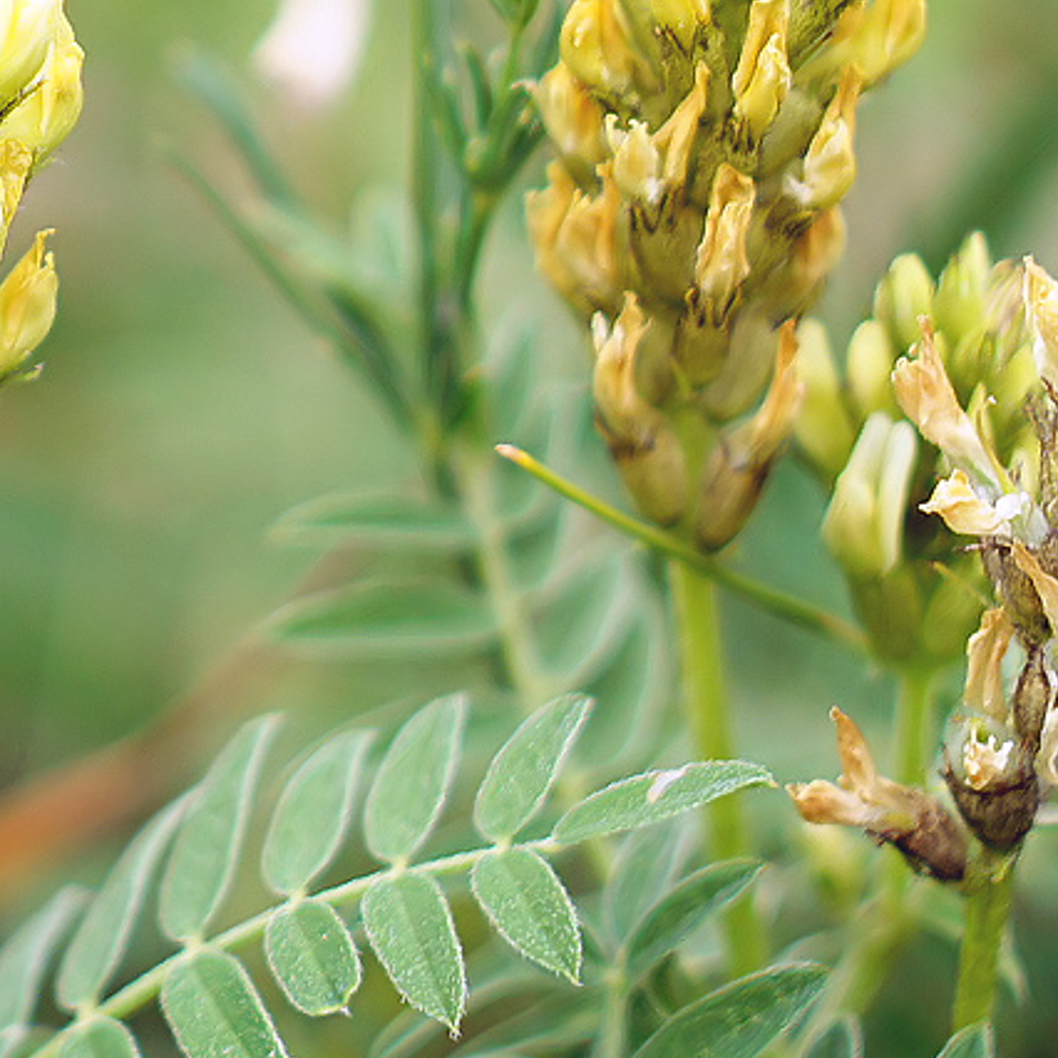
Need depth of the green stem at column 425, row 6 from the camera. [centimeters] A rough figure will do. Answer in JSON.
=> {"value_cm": 22}
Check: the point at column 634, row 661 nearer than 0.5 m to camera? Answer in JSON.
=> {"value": true}
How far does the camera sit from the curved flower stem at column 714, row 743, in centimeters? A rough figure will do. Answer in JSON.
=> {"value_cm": 21}
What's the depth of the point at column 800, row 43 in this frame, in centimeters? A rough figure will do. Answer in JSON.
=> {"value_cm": 19}
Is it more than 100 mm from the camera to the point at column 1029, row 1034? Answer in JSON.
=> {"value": true}
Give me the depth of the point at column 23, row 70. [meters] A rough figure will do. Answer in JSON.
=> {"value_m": 0.19}
